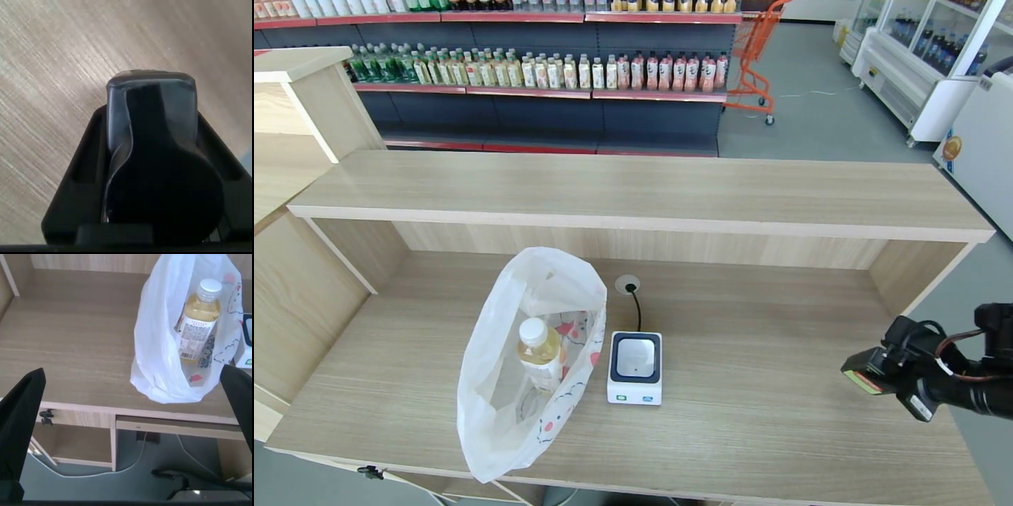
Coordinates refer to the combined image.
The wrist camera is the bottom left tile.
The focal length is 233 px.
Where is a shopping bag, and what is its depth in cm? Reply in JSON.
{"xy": [156, 358], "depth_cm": 37.1}
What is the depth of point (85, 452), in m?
0.970
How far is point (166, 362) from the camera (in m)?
0.350
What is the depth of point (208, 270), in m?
0.492
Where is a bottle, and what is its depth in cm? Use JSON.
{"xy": [199, 320], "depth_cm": 40.8}
